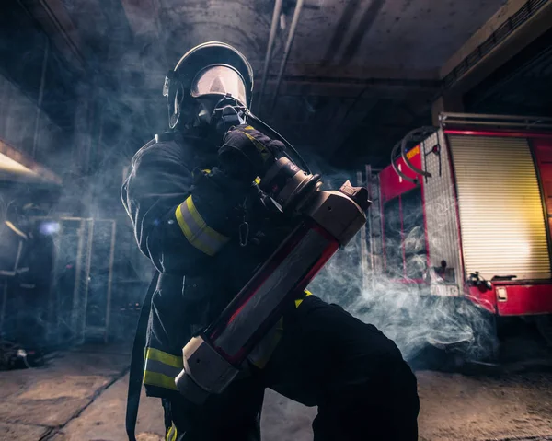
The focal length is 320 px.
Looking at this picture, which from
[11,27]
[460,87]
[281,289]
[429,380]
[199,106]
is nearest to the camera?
[281,289]

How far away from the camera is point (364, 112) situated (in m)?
7.25

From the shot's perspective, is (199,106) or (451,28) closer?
(199,106)

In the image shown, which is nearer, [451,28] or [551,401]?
[551,401]

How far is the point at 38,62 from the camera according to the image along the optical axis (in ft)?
16.7

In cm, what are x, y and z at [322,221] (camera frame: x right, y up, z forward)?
(18, 0, 123)

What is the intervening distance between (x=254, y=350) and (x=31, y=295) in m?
6.50

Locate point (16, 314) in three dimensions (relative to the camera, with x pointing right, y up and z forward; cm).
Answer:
(-474, -171, 575)

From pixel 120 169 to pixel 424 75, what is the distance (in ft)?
21.7

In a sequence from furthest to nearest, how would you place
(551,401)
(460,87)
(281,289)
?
(460,87)
(551,401)
(281,289)

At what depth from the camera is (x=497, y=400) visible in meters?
3.09

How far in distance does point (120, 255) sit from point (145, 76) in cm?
359

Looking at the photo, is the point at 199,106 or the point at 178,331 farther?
the point at 199,106

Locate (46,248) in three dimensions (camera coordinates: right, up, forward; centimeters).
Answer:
(-445, -54, 612)

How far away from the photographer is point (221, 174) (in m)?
1.24

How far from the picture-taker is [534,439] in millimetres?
2367

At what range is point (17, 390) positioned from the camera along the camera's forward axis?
3609 millimetres

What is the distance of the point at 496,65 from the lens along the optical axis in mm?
5230

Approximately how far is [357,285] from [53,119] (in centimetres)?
733

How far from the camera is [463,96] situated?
6.07 m

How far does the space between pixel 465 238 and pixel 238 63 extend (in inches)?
147

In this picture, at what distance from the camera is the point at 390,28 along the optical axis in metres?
4.96

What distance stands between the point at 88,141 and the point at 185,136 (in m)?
5.30
